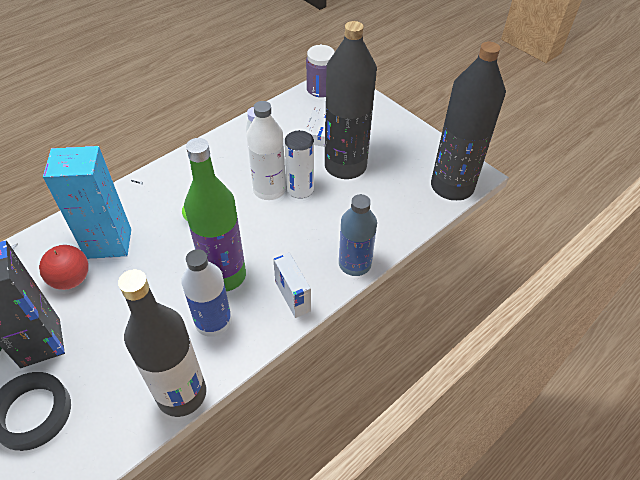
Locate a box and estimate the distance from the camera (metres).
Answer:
(88, 201), 0.909 metres

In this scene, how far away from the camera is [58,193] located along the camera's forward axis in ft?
2.92

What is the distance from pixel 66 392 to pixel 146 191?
42.6 centimetres

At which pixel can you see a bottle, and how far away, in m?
(469, 126), 0.975 m

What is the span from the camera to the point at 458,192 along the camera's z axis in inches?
43.34

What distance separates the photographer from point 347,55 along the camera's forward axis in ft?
3.13

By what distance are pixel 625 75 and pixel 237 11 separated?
173.8 centimetres

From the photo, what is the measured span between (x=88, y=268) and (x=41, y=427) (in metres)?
0.28

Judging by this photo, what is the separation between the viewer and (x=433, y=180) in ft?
3.69

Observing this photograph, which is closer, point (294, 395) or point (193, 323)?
point (193, 323)

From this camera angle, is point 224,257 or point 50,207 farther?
point 50,207

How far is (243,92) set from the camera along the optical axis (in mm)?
2313

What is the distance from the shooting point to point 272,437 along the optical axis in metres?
1.45

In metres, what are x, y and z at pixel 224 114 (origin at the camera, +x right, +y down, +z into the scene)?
(-0.371, -0.488, 2.227)

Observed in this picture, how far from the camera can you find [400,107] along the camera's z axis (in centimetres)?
129.4

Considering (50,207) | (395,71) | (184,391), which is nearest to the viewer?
(184,391)

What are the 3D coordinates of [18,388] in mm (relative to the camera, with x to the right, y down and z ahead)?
(-448, 221, 851)

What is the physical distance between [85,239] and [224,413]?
2.281 ft

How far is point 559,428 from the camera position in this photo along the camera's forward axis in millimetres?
1471
